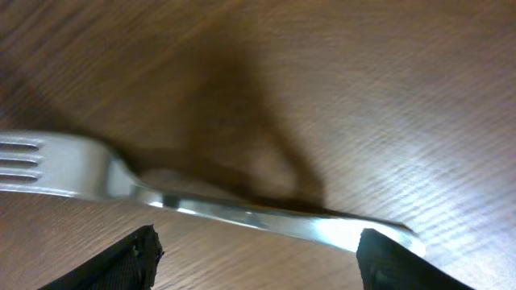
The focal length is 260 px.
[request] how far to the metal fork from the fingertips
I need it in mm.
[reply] 85 millimeters
